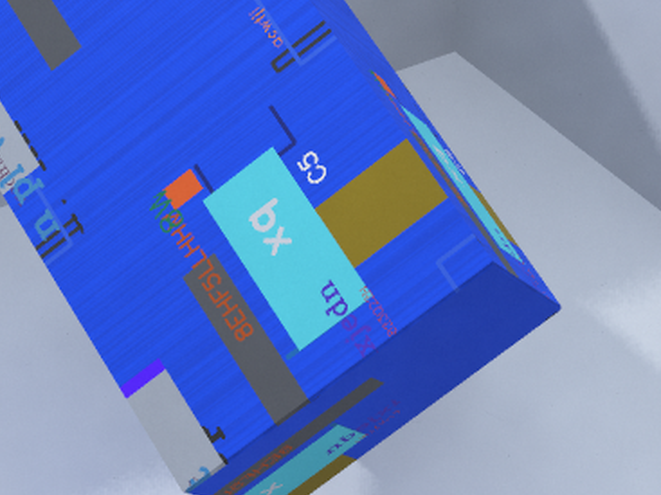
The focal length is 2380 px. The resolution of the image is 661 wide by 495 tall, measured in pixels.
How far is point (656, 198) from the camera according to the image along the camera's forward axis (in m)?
0.792

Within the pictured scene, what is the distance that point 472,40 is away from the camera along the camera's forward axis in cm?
86.2

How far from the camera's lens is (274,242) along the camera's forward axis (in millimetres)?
597

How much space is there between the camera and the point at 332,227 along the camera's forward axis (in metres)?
0.593

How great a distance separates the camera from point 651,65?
0.769m

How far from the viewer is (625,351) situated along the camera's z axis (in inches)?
28.83

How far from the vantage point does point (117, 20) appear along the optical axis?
0.625 m

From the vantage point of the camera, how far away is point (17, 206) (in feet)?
2.050
